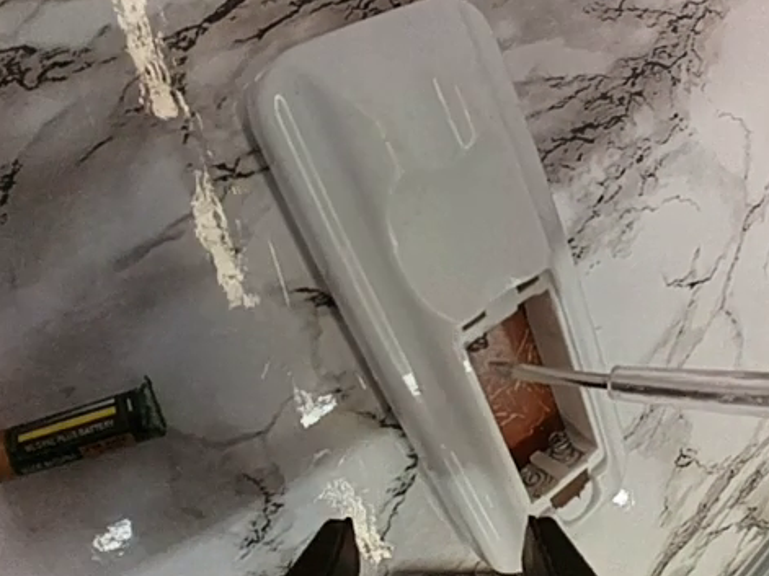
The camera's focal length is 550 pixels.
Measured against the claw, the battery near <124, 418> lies left.
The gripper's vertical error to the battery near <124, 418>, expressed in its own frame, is 2.7 cm up.
